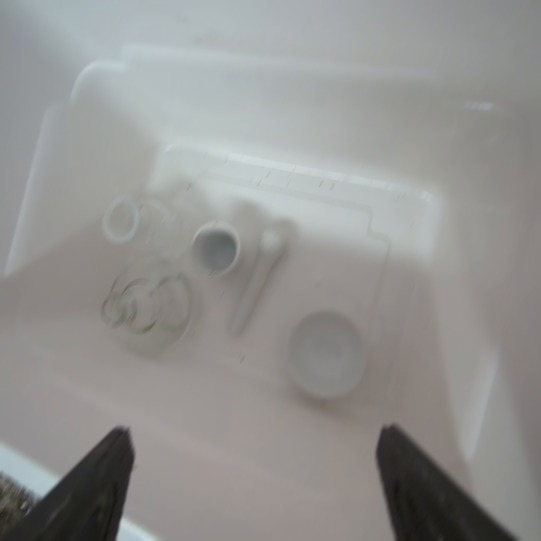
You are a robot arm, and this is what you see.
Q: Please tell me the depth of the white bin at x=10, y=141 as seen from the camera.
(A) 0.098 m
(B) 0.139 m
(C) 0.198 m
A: (C)
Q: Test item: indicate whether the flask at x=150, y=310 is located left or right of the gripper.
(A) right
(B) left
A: (B)
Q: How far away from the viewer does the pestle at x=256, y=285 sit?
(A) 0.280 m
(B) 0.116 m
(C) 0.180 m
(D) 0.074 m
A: (A)
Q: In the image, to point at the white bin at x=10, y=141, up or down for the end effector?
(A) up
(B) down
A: (A)
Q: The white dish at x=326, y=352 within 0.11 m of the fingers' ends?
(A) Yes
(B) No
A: (B)
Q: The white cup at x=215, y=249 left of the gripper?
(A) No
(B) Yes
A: (B)
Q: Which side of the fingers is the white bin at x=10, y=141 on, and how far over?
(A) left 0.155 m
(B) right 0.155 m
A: (A)
